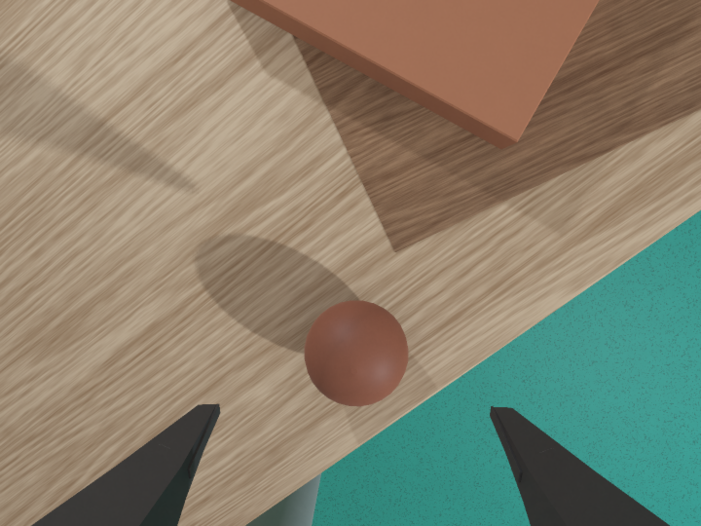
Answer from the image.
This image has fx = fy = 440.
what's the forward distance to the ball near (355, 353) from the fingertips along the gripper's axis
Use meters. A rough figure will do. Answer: 0.05 m
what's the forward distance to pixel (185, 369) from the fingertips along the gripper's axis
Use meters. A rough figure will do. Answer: 0.10 m
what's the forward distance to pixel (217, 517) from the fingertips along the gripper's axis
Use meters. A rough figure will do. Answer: 0.07 m
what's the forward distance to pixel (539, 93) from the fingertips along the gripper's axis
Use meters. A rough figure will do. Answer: 0.09 m
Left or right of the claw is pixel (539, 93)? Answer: Right
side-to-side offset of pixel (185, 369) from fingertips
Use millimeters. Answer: 107 mm left
